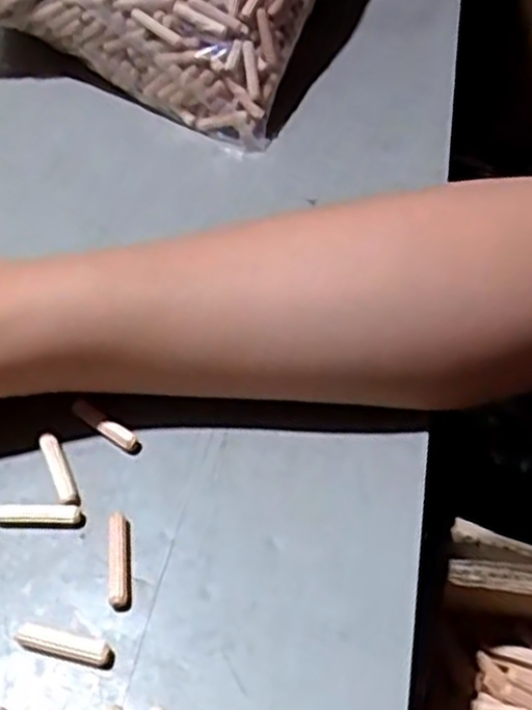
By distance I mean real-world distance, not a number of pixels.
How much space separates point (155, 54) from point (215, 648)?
279mm

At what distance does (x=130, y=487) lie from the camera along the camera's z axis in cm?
27.6

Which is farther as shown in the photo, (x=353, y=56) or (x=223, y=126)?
(x=353, y=56)

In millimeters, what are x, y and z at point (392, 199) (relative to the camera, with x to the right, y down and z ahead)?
(46, -56, 279)

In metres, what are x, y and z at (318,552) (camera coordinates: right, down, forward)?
(0.017, 0.062, 0.263)

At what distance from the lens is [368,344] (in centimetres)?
26.1

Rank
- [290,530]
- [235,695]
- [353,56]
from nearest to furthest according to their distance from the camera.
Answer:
[235,695] → [290,530] → [353,56]

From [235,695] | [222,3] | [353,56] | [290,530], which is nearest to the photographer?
[235,695]

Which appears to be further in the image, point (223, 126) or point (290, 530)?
point (223, 126)

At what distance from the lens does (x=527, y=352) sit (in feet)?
0.894

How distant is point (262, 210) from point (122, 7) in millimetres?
131

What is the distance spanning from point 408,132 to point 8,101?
0.224m

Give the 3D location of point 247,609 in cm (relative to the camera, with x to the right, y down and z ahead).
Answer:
(-0.6, 7.7, 25.3)

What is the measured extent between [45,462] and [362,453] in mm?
111

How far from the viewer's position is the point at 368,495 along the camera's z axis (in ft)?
0.896

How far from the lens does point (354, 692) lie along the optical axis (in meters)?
0.238

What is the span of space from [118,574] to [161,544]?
0.017m

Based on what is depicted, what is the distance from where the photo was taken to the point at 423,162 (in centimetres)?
37.8

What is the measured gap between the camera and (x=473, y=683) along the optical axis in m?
0.316

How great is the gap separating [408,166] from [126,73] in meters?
0.158

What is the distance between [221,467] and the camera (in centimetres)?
28.1

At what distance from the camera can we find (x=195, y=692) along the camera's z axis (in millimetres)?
239

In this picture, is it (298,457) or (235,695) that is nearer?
(235,695)
